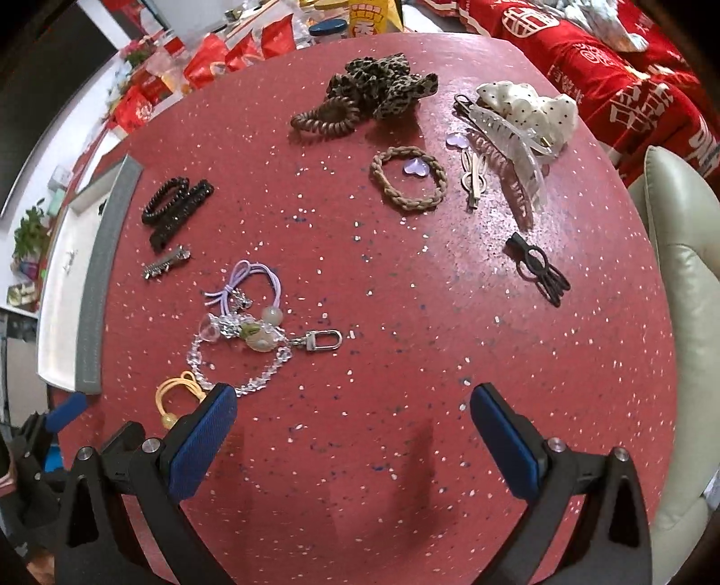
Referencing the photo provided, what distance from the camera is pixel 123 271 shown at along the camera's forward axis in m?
0.22

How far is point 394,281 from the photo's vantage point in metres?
0.17

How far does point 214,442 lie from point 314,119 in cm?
25.1

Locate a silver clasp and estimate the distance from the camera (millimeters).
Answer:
(322, 341), 165 millimeters

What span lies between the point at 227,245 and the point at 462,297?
0.17 meters

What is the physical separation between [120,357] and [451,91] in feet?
1.36

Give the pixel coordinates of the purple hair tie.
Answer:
(252, 279)

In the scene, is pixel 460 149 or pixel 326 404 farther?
pixel 460 149

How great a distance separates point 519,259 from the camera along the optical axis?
0.507ft

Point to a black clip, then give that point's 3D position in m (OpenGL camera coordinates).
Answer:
(538, 268), at (0.119, 0.025, -0.148)

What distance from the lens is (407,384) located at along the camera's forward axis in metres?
0.15

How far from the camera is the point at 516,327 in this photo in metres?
0.15

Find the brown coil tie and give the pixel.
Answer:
(326, 118)

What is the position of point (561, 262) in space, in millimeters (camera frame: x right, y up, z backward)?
(144, 31, -148)

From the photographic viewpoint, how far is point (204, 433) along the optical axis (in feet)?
0.26

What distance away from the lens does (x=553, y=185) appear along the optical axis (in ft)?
0.53

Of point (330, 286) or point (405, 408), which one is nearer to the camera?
point (405, 408)

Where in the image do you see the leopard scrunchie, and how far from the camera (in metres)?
(383, 88), 0.175 metres

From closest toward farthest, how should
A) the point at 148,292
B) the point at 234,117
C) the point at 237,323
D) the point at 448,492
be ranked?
1. the point at 448,492
2. the point at 237,323
3. the point at 148,292
4. the point at 234,117

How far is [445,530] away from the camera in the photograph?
124 millimetres

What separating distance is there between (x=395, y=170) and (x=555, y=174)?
13.7 cm

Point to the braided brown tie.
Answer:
(410, 179)

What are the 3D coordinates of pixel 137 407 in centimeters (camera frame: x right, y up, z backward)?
(-19.1, -8.9, -17.9)
